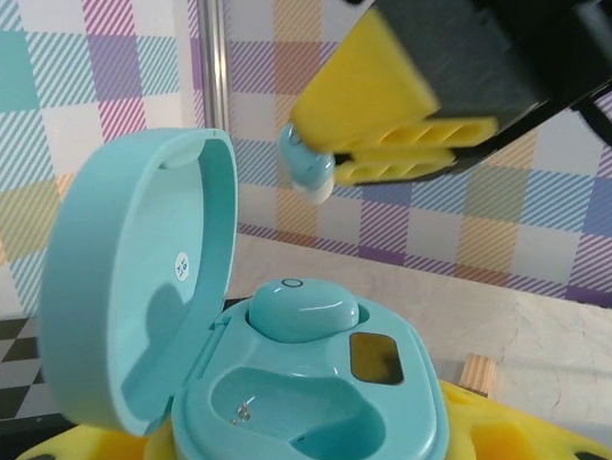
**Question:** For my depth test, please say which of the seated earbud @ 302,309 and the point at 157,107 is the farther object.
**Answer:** the point at 157,107

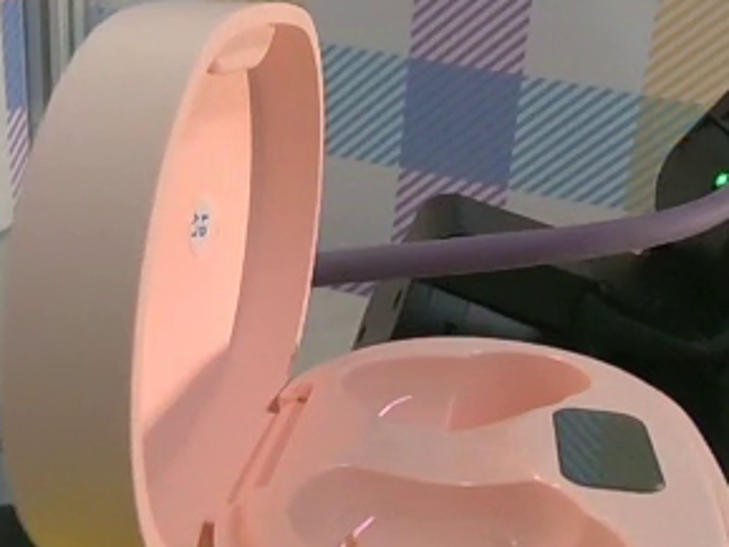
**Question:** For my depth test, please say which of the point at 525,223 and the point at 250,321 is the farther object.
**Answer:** the point at 525,223

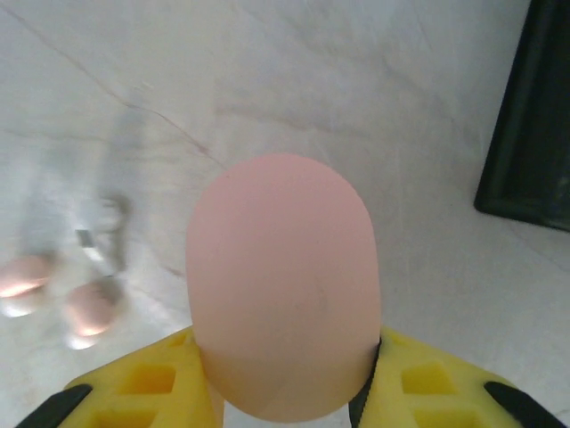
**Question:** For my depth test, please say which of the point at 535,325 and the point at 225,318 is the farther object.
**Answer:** the point at 535,325

